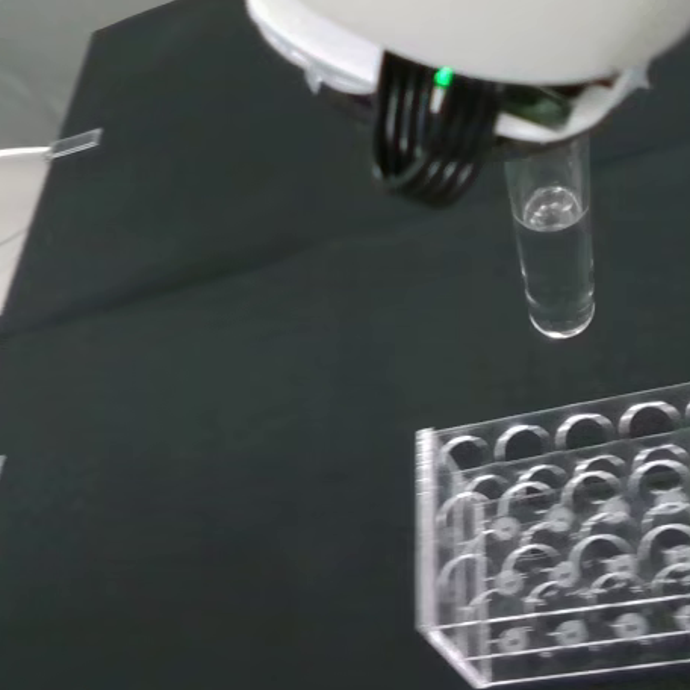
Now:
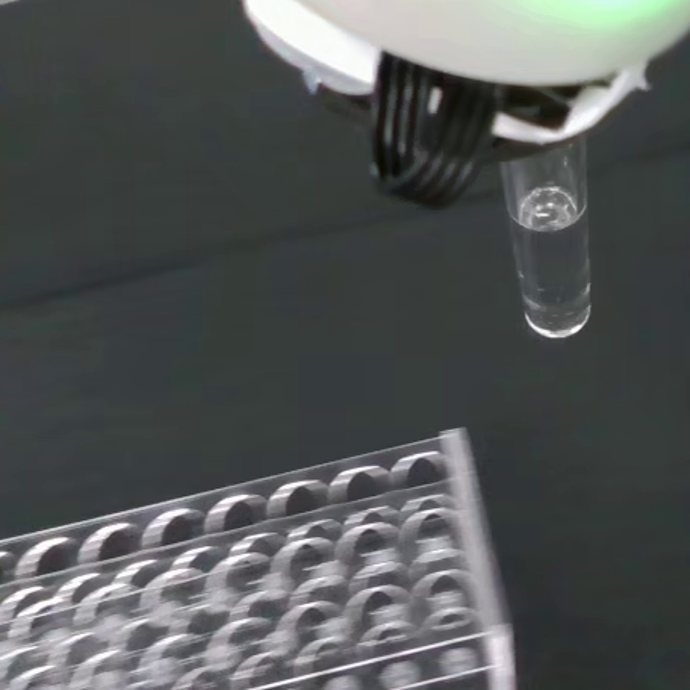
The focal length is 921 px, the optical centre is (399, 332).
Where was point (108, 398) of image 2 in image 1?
[611, 279]
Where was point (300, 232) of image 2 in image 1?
out of view
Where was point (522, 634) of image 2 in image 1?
out of view
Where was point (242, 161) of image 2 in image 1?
out of view
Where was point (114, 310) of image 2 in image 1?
[599, 193]
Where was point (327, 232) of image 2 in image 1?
out of view
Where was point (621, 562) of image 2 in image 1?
out of view
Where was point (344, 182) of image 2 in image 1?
out of view
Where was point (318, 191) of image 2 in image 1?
out of view
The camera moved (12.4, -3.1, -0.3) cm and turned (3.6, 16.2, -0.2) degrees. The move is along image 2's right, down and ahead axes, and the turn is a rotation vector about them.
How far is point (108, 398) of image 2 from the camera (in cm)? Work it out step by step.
In image 1: (611, 279)
Lens distortion: small
Corrected for the turn = (611, 279) rotated by (-3.6, -16.2, 0.2) degrees = (347, 338)
Shift in x = 347 − 108 = 239 px
Pixels from centre = 347 − 399 = -52 px
Depth = (focal length × move right − pixels from centre × move ahead) / shift = (921 × 12.4 − (-52) × (-0.3)) / 239 = (11420.4 − 15.6) / 239 = 11404.8 / 239 = 47.7 cm
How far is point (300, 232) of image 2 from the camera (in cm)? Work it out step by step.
In image 1: out of view, so can't triangulate
Depth by eye ≈ 54.2 cm
